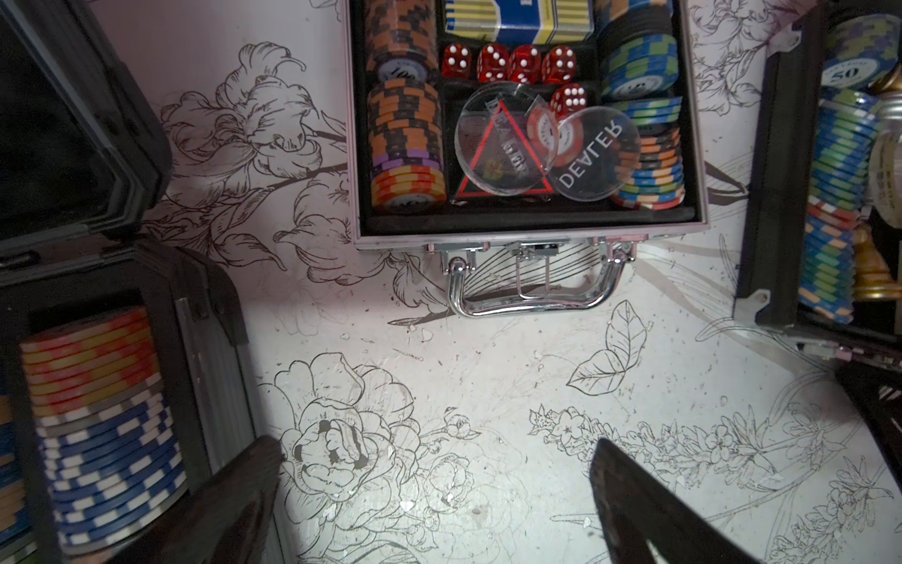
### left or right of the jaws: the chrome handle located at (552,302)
right

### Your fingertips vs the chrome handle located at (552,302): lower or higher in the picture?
lower

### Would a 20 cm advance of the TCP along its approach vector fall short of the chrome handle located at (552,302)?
no

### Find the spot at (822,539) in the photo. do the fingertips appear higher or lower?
higher

